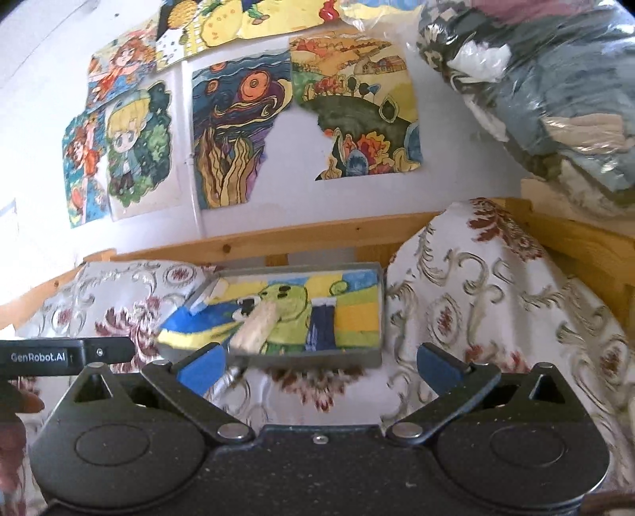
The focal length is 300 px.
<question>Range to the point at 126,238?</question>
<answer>71.7 centimeters</answer>
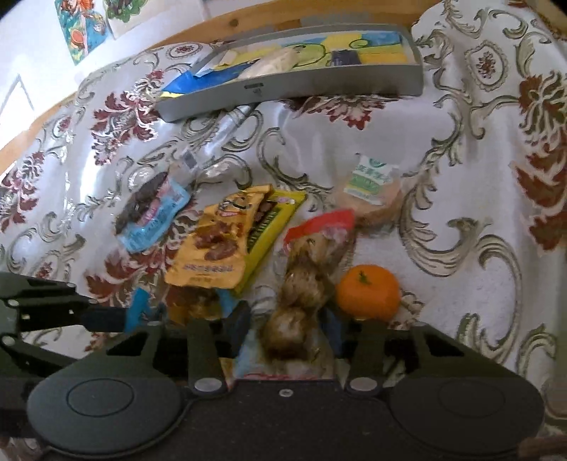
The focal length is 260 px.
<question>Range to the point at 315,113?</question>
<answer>23.1 centimeters</answer>
